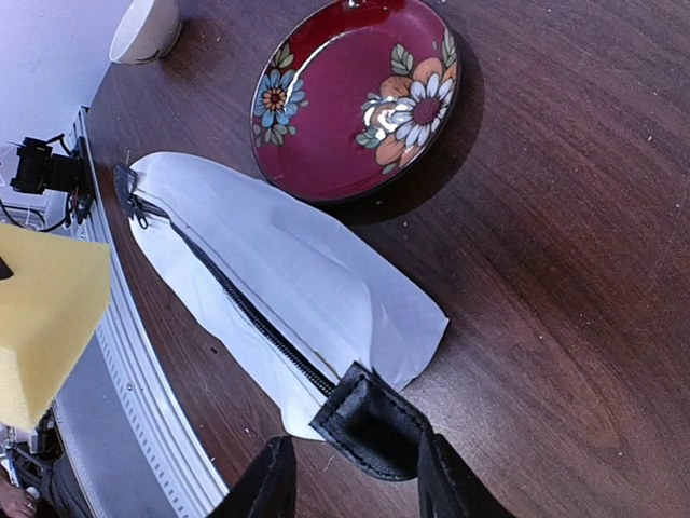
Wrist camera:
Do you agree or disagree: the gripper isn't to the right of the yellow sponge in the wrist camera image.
disagree
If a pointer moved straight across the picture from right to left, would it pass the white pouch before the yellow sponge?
yes
